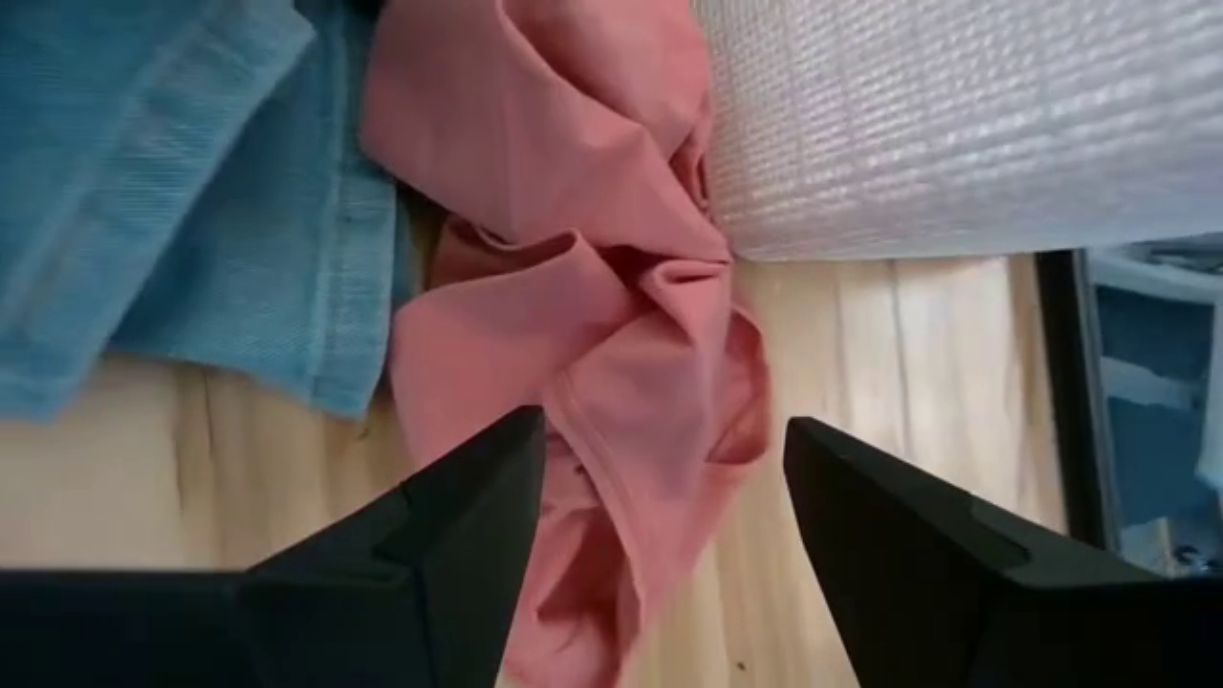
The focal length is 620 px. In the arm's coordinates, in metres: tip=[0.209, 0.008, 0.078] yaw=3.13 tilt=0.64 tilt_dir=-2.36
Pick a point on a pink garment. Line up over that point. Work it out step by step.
Pink garment: pixel (572, 287)
Going straight down, the gripper lands at: (555, 436)
Error right in the image ≈ 0.002 m
Error up in the image ≈ 0.037 m
Image right, in the arm's axes = (cos(yaw), sin(yaw)) = (cos(3.13), sin(3.13)) = (-1.000, 0.012)
Image up, in the arm's axes = (-sin(yaw), cos(yaw)) = (-0.012, -1.000)
Move = error right × image right + error up × image up = 0.002 × (-1.000, 0.012) + 0.037 × (-0.012, -1.000) = (-0.002, -0.037) m
New position = tip + move = (0.209, 0.008) + (-0.002, -0.037) = (0.207, -0.029) m
Length of the move = √((-0.002)² + (-0.037)²) = 0.037 m
Lined up before moving (within 0.02 m)? 0.037 ≥ 0.02, so no
